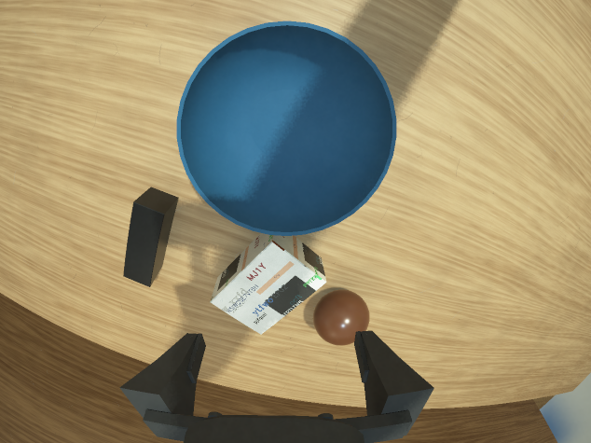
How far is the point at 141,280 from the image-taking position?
0.247 metres

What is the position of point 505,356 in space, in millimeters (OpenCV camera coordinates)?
(369, 237, 396)

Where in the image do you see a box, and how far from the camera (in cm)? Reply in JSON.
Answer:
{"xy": [268, 281], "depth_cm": 24.8}

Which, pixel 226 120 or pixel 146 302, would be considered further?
pixel 146 302

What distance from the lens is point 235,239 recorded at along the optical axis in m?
0.275

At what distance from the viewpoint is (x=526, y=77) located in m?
0.212

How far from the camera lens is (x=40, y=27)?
0.171m

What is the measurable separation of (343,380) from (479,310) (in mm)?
211

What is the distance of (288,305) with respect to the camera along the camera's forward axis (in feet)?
0.853

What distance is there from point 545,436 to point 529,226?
3.114ft

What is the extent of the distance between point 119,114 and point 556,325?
71.7cm

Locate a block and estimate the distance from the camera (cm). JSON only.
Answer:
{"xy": [148, 235], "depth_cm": 22.8}

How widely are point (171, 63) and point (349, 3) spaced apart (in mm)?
151

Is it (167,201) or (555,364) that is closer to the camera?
(167,201)

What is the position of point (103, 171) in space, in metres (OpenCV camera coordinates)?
(-0.182, -0.048, 0.240)

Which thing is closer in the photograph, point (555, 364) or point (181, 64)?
point (181, 64)

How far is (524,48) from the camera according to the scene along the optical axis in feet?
0.654

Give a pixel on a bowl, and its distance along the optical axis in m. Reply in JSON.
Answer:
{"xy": [286, 128], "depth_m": 0.230}

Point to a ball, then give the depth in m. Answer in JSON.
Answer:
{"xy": [340, 317], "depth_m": 0.259}

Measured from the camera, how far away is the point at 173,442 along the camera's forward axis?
0.378 m

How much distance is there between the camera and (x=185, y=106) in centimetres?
17.8
